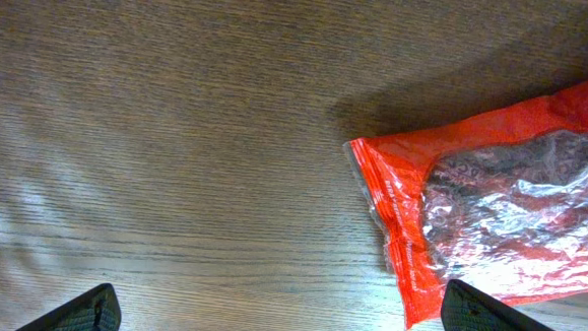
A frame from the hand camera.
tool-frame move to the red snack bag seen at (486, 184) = Right: 3.2in, up: 0.6in and forward: 1.7in
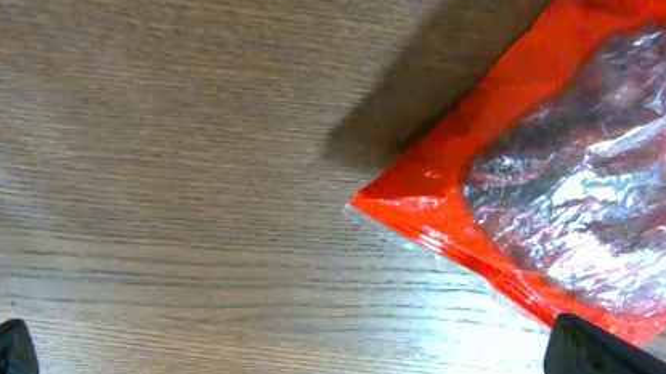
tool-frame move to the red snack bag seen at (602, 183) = Right: 3.3in, up: 0.2in and forward: 2.0in
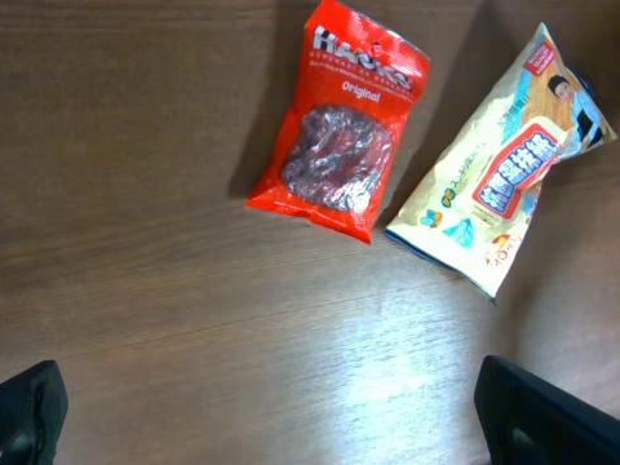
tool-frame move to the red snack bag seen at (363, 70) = Right: 2.7in, up: 1.7in and forward: 10.4in
